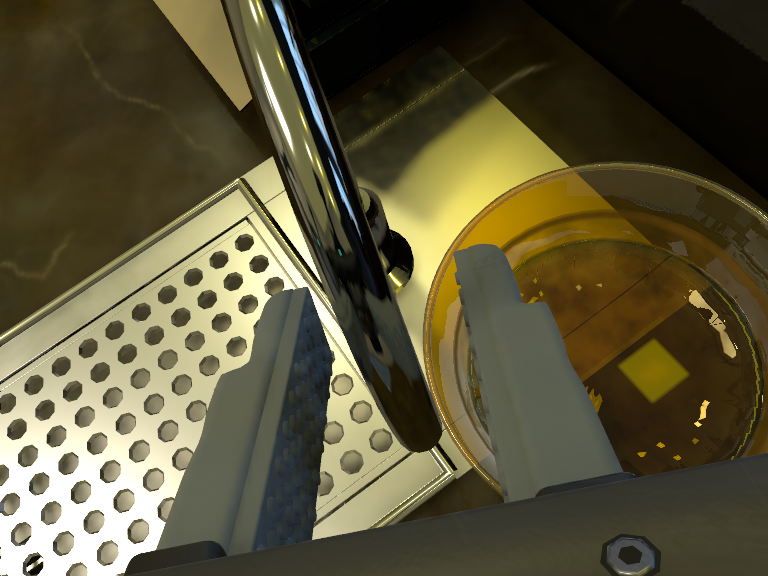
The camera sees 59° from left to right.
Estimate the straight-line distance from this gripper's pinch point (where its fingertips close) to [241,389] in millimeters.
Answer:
46

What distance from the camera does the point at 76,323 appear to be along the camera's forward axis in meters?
0.35

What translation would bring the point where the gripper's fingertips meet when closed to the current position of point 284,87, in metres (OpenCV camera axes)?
(-0.016, -0.033, -0.054)

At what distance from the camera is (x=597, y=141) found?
34.1cm

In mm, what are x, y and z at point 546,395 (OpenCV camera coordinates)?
(23, 15, 95)

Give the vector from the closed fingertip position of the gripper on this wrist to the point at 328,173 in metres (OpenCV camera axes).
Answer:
(-0.010, -0.021, -0.053)

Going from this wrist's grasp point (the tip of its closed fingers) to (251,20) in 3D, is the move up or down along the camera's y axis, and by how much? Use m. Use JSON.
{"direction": "up", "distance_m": 0.044}

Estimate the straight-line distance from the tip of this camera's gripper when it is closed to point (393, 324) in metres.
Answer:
0.04

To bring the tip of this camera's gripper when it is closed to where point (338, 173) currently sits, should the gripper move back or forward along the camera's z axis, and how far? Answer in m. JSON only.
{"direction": "back", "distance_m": 0.052}

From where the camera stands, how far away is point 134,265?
0.35 metres

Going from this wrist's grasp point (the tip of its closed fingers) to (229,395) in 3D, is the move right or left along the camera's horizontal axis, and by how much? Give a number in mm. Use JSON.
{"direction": "left", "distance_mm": 28}

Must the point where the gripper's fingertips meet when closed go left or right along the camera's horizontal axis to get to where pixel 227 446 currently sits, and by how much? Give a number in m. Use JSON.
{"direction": "left", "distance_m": 0.026}

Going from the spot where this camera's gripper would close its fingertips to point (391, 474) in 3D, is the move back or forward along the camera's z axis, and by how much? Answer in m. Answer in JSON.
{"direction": "forward", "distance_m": 0.136}

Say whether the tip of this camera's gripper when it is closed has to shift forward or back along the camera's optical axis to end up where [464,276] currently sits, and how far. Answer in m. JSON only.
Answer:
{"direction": "back", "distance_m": 0.018}

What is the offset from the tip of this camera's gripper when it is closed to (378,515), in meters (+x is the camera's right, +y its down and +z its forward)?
(-0.004, 0.091, 0.130)

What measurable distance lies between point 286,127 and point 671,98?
28.9cm

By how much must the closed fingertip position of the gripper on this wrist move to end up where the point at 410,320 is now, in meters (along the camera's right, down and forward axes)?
(0.011, 0.011, 0.163)

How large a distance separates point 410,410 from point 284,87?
60 mm

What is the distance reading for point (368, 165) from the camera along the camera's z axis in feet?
1.17
